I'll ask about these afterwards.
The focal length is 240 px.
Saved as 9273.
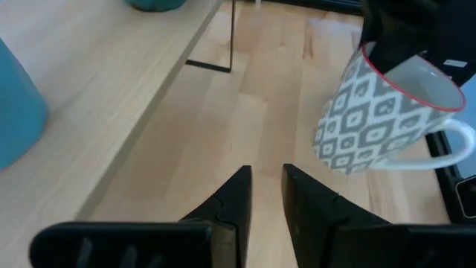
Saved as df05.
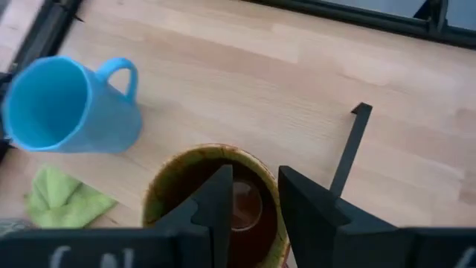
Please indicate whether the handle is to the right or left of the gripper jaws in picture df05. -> left
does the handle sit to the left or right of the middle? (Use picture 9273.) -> right
